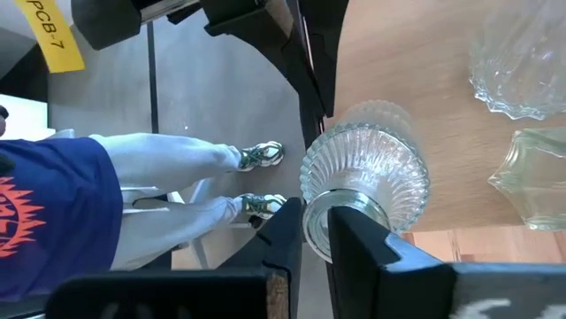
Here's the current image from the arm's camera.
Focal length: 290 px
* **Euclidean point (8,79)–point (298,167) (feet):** 12.7
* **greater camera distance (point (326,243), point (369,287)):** point (326,243)
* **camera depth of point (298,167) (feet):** 4.4
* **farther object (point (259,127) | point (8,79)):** point (8,79)
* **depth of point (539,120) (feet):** 0.6
